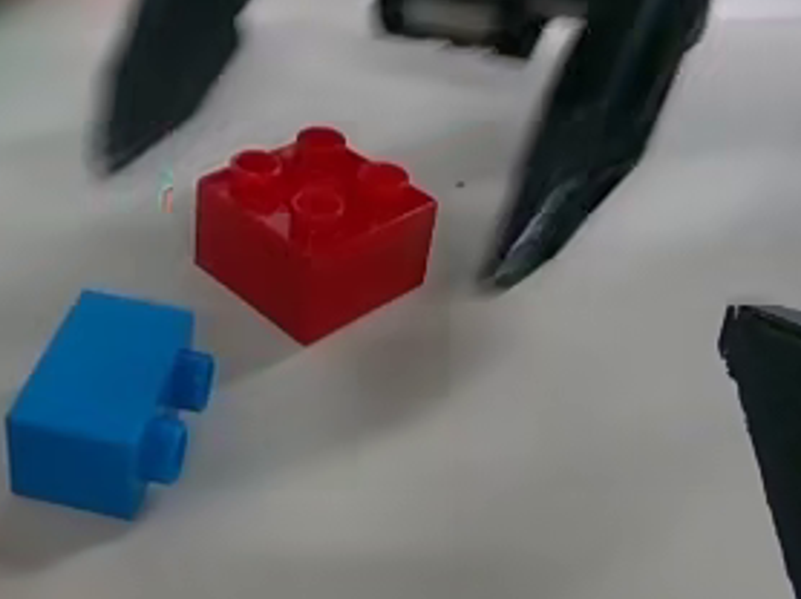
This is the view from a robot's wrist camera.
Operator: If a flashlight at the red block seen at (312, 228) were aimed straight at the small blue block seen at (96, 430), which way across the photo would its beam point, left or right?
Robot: left
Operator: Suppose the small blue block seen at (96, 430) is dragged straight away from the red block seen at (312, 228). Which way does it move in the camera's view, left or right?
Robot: left
